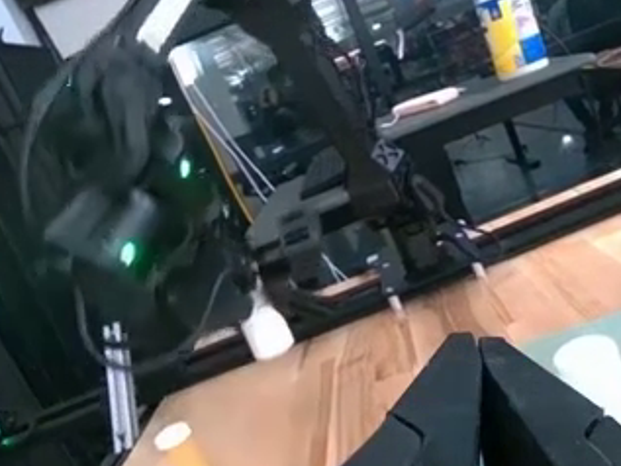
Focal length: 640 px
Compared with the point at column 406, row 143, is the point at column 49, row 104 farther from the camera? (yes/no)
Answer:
no
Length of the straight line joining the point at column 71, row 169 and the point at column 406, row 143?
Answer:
32 inches
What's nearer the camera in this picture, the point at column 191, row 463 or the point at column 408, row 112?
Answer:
the point at column 191, row 463
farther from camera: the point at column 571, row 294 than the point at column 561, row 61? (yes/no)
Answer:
no
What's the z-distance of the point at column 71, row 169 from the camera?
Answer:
19 inches
